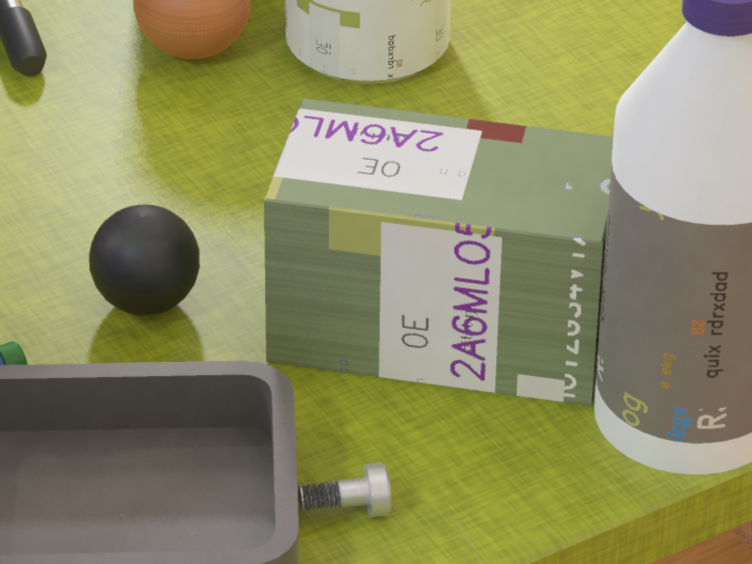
Distance of the ball seen at (144, 259) from the lens? Write numbers in words.
Answer: one hundred eighteen centimetres
Would you say the plug seen at (21, 39) is behind the bolt seen at (352, 493), depth-wise, from the camera's view? Answer yes or no.
Answer: yes
Guess how far the box seen at (438, 250) is from the lens. Write numbers in words.
Answer: one hundred thirteen centimetres
Where along the depth axis is the surface at (462, 145), counting from the camera? Write numbers in words.
Answer: one hundred sixteen centimetres
How much distance separates the camera from the surface at (384, 322)? Write numbers in words.
Answer: one hundred sixteen centimetres
